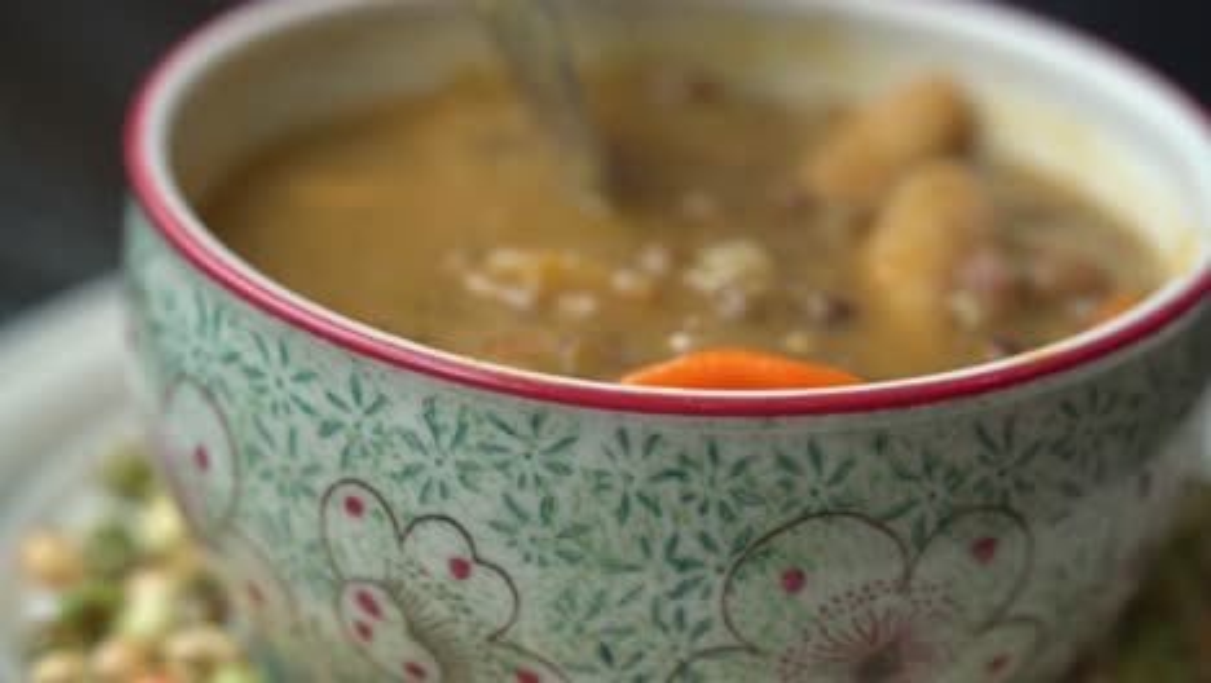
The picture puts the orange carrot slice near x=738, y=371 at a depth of 28.8 cm.
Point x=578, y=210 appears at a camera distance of 36.0 cm.
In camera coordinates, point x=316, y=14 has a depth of 37.4 cm.
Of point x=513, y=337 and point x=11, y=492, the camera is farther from point x=11, y=492.
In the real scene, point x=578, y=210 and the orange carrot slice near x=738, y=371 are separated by 7.6 cm, point to point.
